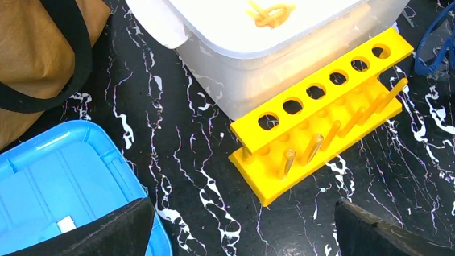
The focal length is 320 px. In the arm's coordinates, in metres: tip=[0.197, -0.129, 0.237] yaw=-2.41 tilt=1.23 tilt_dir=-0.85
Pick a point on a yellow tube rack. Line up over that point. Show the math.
Yellow tube rack: at (281, 127)
Where the gripper would land: (239, 251)
Error right in the picture: about 0.041 m
Error up in the picture: about 0.114 m
Picture right, in the arm's axes = (cos(yaw), sin(yaw)) = (cos(-2.41), sin(-2.41)) = (-0.744, -0.668)
Picture up, in the arm's axes = (-sin(yaw), cos(yaw)) = (0.668, -0.744)
Move = error right * picture right + error up * picture up = 0.041 * (-0.744, -0.668) + 0.114 * (0.668, -0.744) = (0.046, -0.112) m
Target = tip + move = (0.197, -0.129) + (0.046, -0.112) = (0.243, -0.241) m
Length of the move = sqrt(0.046^2 + (-0.112)^2) = 0.121 m
Lined up to begin with (within 0.02 m)? 0.121 >= 0.02, so no
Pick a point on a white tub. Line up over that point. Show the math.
White tub: at (192, 9)
Where the gripper would land: (239, 251)
Error right in the picture: about -0.043 m
Error up in the picture: about 0.175 m
Picture right, in the arm's axes = (cos(yaw), sin(yaw)) = (cos(-2.41), sin(-2.41)) = (-0.744, -0.668)
Picture up, in the arm's axes = (-sin(yaw), cos(yaw)) = (0.668, -0.744)
Move = error right * picture right + error up * picture up = -0.043 * (-0.744, -0.668) + 0.175 * (0.668, -0.744) = (0.149, -0.101) m
Target = tip + move = (0.197, -0.129) + (0.149, -0.101) = (0.346, -0.230) m
Length of the move = sqrt(0.149^2 + (-0.101)^2) = 0.180 m
Lined up to begin with (within 0.02 m)? 0.180 >= 0.02, so no
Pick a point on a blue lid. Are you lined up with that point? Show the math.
Blue lid: at (64, 178)
Where the gripper would land: (239, 251)
Error right in the picture: about -0.214 m
Error up in the picture: about 0.082 m
Picture right, in the arm's axes = (cos(yaw), sin(yaw)) = (cos(-2.41), sin(-2.41)) = (-0.744, -0.668)
Picture up, in the arm's axes = (-sin(yaw), cos(yaw)) = (0.668, -0.744)
Move = error right * picture right + error up * picture up = -0.214 * (-0.744, -0.668) + 0.082 * (0.668, -0.744) = (0.214, 0.082) m
Target = tip + move = (0.197, -0.129) + (0.214, 0.082) = (0.411, -0.047) m
Length of the move = sqrt(0.214^2 + 0.082^2) = 0.229 m
Lined up (within 0.02 m)? 0.229 >= 0.02, so no
